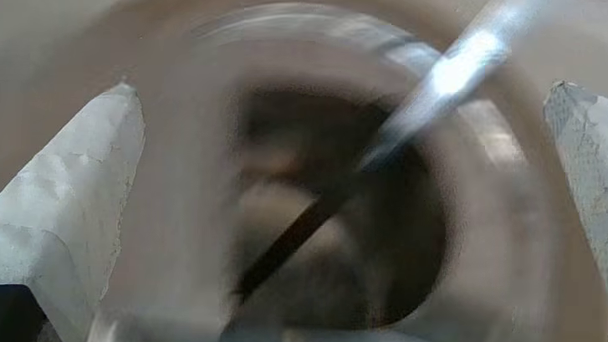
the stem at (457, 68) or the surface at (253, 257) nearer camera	surface at (253, 257)
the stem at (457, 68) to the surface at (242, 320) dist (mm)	197
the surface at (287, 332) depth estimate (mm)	242
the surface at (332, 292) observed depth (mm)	257
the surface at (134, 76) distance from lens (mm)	277
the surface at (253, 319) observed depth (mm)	240
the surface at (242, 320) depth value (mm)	238
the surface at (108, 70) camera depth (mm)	275
